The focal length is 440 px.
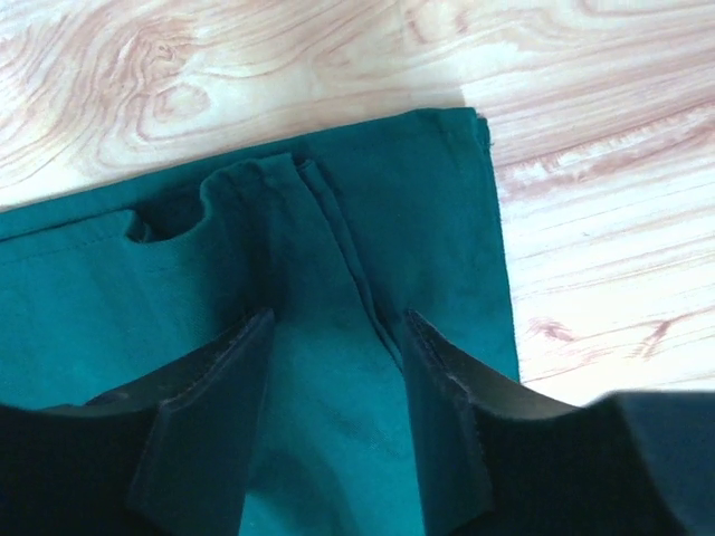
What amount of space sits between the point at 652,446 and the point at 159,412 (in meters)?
0.060

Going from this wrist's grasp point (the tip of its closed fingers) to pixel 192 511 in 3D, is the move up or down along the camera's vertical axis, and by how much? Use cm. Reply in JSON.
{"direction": "down", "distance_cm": 2.5}

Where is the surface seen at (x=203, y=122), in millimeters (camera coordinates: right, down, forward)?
(-45, -42, 128)

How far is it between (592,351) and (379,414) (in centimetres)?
8.2

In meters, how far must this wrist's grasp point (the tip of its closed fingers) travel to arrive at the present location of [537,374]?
0.079

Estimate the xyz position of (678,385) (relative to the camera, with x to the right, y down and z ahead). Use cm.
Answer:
(12.3, 4.6, 16.3)

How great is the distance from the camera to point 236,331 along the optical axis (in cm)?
12.1

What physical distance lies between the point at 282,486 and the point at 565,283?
0.136m

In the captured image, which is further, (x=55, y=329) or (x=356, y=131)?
(x=55, y=329)

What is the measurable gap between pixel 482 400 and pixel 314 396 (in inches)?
3.94

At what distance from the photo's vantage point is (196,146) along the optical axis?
13.1cm

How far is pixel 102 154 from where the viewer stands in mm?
132

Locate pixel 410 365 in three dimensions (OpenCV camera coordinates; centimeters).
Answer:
(1.5, 2.7, 11.6)

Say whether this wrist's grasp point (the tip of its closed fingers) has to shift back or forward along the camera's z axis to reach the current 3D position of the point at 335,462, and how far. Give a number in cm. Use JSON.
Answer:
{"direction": "forward", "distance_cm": 2.7}

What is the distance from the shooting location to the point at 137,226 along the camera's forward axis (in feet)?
0.454

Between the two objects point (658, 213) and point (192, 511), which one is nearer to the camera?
point (192, 511)

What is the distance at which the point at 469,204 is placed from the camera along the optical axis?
13.5 cm

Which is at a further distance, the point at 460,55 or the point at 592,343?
the point at 592,343

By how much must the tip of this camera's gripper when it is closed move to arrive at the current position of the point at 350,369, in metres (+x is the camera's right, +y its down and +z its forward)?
(0.005, 0.018, 0.010)

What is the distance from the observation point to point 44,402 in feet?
0.543

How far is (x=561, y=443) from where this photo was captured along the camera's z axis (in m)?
0.041

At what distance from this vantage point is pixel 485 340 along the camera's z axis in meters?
0.155

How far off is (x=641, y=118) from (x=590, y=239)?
0.038 m

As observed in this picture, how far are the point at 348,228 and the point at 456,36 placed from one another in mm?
63

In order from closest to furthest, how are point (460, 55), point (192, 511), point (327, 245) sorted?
point (192, 511) → point (460, 55) → point (327, 245)

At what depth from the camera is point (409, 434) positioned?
0.169m

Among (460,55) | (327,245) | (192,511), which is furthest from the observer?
(327,245)
